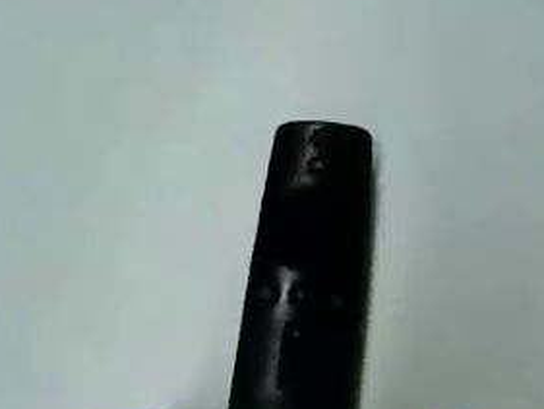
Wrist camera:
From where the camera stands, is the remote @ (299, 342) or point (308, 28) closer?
remote @ (299, 342)
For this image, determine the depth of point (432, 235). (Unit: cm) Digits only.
14.7
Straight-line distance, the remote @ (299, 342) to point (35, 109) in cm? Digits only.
18.1
